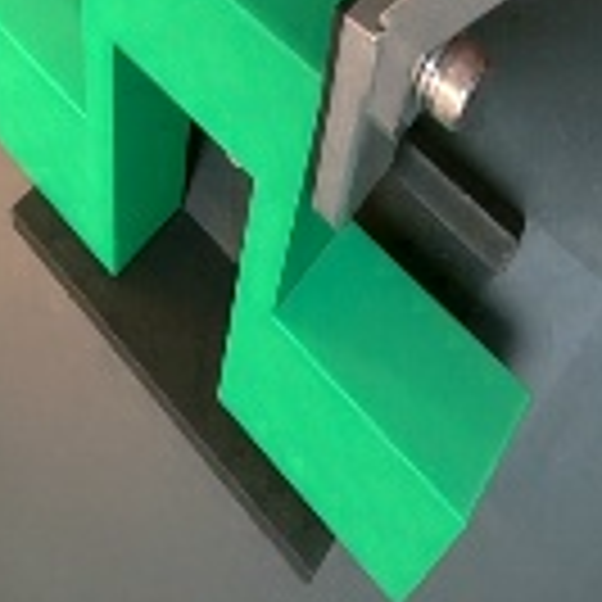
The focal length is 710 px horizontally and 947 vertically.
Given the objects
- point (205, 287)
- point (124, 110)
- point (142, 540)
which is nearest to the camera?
point (124, 110)

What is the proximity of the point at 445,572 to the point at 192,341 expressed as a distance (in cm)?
8.8

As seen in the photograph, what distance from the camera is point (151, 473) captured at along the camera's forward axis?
9.75 inches

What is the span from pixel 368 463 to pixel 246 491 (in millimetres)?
42

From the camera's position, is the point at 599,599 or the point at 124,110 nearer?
the point at 124,110

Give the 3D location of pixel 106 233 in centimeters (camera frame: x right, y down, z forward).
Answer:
(-5.5, -1.4, 19.6)

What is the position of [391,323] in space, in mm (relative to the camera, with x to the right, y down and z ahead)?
(20, 4, 172)

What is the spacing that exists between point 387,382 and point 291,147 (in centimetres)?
5.2

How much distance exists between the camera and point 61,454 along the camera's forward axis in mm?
260

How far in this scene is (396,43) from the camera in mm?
104

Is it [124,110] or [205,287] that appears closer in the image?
[124,110]

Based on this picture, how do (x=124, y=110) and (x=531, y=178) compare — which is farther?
(x=531, y=178)

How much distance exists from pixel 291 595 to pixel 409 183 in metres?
0.12

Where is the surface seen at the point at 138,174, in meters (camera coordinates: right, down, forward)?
(-0.045, -0.026, 0.191)

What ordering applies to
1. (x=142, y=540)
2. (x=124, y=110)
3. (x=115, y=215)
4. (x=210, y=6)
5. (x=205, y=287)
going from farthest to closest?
(x=142, y=540), (x=205, y=287), (x=115, y=215), (x=124, y=110), (x=210, y=6)

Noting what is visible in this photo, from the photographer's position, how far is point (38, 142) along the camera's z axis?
195mm

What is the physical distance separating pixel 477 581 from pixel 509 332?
0.179 ft

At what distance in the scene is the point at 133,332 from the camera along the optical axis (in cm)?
20.3

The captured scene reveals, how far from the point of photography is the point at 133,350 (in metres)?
0.20

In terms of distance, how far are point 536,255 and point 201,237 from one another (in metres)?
0.10

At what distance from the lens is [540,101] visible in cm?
19.6

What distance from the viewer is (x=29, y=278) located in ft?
0.84

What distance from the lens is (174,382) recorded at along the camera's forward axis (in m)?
0.20
